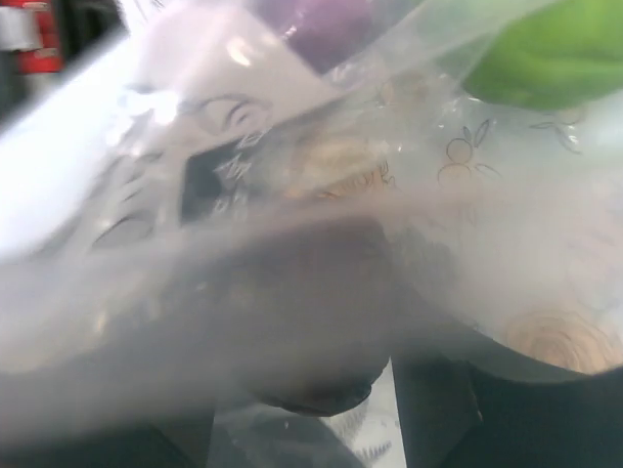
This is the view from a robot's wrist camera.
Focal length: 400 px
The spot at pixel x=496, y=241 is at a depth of 6in.
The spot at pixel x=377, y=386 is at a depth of 7in.
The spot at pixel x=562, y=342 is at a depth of 6in.
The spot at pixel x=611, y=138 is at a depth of 5in.
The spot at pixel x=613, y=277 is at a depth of 5in.
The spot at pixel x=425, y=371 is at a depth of 4in.
